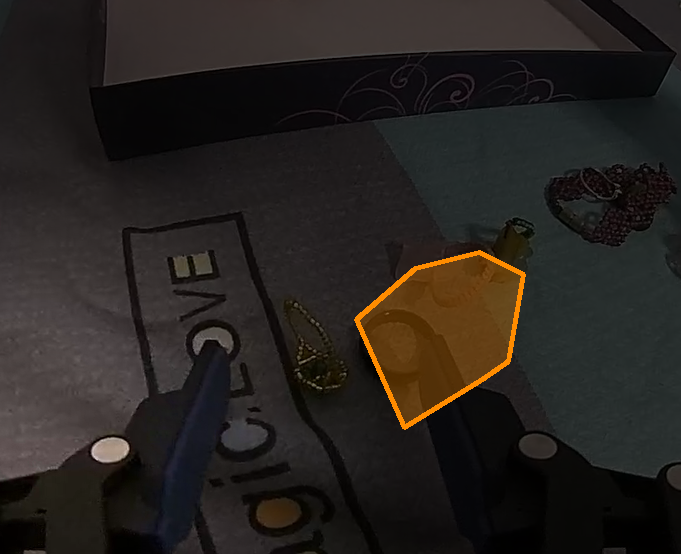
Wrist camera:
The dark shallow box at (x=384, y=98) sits 0.19 m from the camera.
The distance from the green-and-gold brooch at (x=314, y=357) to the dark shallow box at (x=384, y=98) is 0.11 m.
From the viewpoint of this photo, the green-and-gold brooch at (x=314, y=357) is 0.14 m away.
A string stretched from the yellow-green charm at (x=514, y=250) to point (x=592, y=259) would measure 0.04 m.
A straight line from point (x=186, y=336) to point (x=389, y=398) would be 0.06 m long.
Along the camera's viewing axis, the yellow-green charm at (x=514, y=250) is 0.15 m out.
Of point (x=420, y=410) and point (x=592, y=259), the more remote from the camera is point (x=592, y=259).
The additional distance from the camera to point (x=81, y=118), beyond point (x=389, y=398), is 0.04 m.
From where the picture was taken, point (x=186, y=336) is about 0.14 m away.
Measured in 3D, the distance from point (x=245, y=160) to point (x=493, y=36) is 0.17 m.
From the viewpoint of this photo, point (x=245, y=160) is 0.18 m away.
